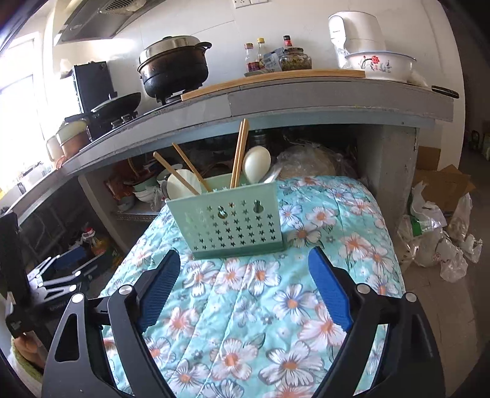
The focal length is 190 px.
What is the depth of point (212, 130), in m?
0.473
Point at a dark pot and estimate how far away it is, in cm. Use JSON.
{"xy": [174, 71], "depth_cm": 51.5}
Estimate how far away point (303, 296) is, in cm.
24.4
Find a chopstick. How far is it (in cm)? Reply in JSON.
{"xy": [177, 148], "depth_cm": 33.0}
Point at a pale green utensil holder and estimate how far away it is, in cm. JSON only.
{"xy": [237, 221], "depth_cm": 31.4}
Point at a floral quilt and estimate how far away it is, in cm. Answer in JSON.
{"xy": [242, 326], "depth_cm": 22.8}
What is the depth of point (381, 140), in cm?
37.8
